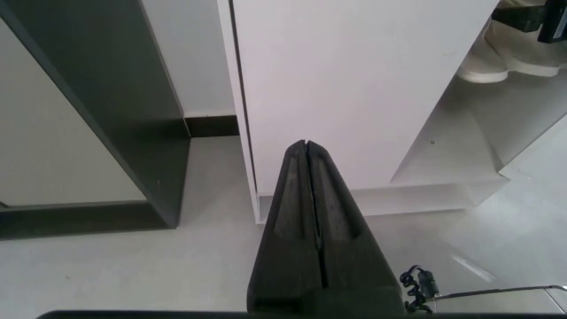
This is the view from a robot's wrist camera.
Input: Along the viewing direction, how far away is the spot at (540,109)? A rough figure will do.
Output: Around 52 centimeters.
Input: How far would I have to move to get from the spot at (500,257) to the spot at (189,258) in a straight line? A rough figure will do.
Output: I get 73 centimeters.
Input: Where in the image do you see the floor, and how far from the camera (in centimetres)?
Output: (204,230), 70 centimeters
